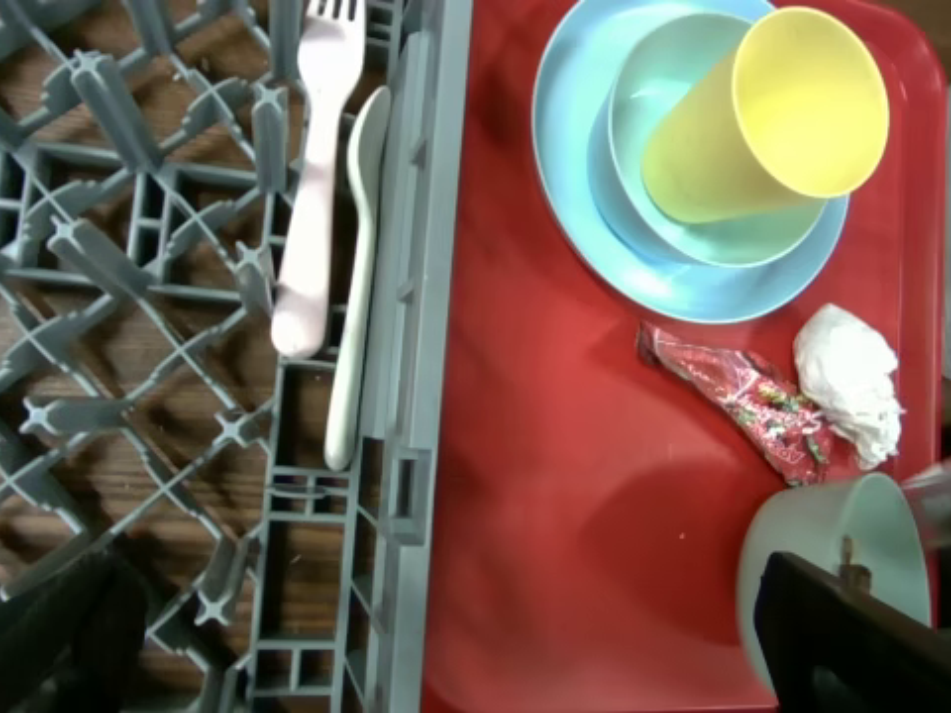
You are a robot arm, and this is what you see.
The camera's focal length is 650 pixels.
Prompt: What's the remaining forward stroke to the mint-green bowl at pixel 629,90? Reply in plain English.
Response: The forward distance from the fingertips along the gripper's axis to the mint-green bowl at pixel 629,90 is 0.258 metres.

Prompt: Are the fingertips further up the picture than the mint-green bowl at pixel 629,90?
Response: No.

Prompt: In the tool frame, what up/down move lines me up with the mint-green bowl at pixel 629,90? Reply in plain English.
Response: The up/down offset of the mint-green bowl at pixel 629,90 from the tool axis, in the gripper's frame, is 0.053 metres up.

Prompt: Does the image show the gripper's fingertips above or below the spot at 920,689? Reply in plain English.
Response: The gripper's fingertips appear above the spot at 920,689 in the image.

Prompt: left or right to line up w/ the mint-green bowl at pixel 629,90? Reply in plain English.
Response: Horizontally, the mint-green bowl at pixel 629,90 is offset from the gripper to the right.

